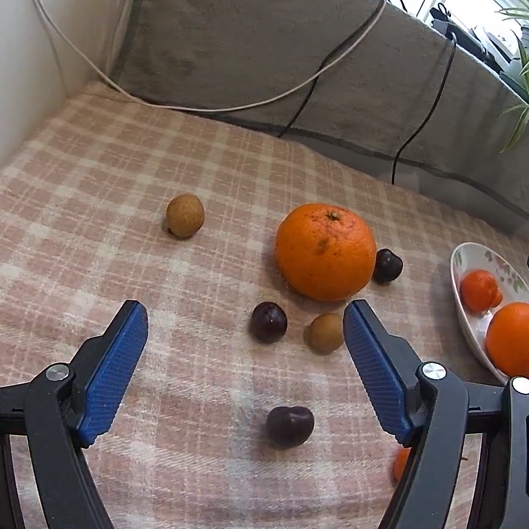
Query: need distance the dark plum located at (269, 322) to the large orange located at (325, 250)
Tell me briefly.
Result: approx 0.06 m
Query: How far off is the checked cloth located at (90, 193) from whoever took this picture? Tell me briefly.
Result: 0.23 m from the camera.
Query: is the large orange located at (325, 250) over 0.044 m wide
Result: yes
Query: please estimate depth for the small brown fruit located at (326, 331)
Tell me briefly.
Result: About 0.20 m from the camera.
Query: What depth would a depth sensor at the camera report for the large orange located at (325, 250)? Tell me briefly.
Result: That's 0.20 m.
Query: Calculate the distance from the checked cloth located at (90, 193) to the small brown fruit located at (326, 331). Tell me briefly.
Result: Around 0.19 m, point to point.
